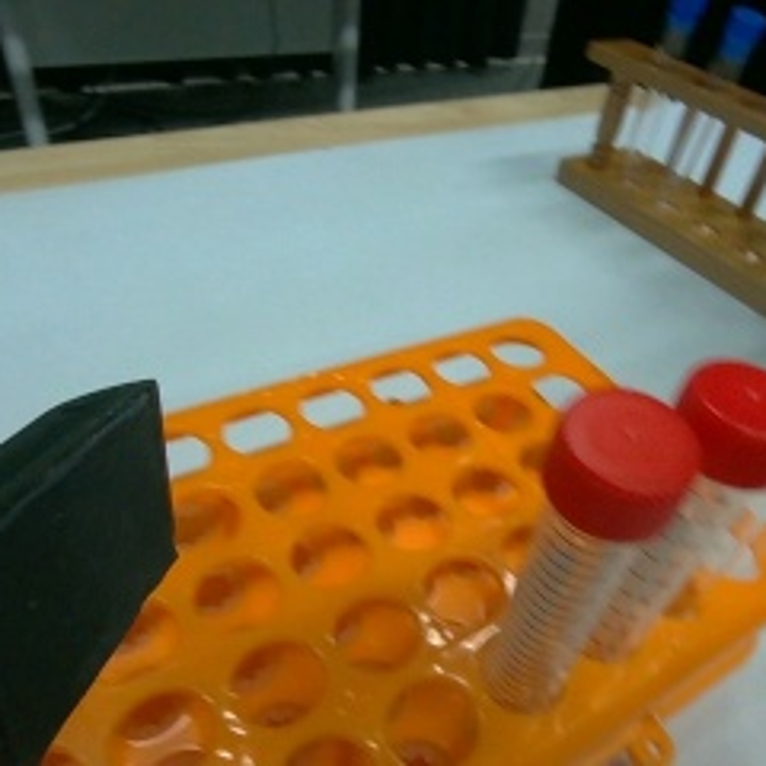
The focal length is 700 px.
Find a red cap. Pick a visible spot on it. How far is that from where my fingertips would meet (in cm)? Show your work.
Where the fingertips would meet: pixel (496, 430), depth: about 11.4 cm
Red cap: pixel (623, 454), depth: about 9.4 cm
Forward = object depth - fingertip depth = 9.4 - 11.4 = -2.0 cm
Right of the fingertips: about 1.6 cm
Down from the fingertips: about 0.2 cm
Straight-line distance = sqrt(forward^2 + right^2 + down^2) = sqrt((-2.0)^2 + 1.6^2 + 0.2^2) = 2.6 cm
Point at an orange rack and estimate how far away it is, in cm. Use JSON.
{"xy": [359, 499], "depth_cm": 17.4}
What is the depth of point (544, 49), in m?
2.724
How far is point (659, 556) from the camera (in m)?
0.124
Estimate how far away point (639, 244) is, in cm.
40.1
